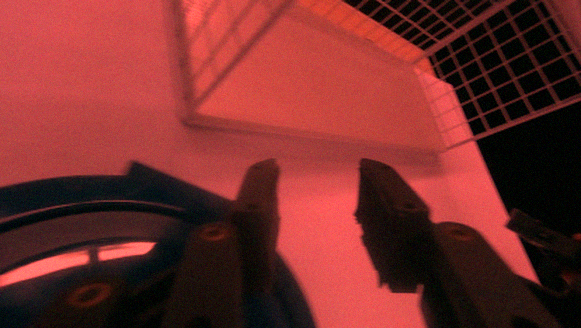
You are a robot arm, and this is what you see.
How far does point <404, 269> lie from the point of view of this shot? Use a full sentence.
The estimated depth of point <404, 269> from the camera is 7.8 cm.
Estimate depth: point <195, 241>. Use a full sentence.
Measured from the camera, point <195, 241> is 6.6 cm away.
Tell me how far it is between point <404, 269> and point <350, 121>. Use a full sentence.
The real-world distance between point <404, 269> and point <350, 121> is approximately 24.0 cm.
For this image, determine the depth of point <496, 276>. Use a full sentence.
Point <496, 276> lies at roughly 5.5 cm from the camera.
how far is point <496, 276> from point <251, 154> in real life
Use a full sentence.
From point <251, 154> to point <496, 276> it is 18.7 cm.
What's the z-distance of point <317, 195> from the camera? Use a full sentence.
From where the picture was taken, point <317, 195> is about 25.7 cm away.
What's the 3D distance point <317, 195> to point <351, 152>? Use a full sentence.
The 3D distance between point <317, 195> and point <351, 152> comes to 7.9 cm.
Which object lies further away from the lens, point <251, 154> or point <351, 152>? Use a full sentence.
In this photo, of point <251, 154> and point <351, 152>, the more distant one is point <351, 152>.
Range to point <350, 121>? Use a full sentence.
The estimated depth of point <350, 121> from the camera is 30.6 cm.
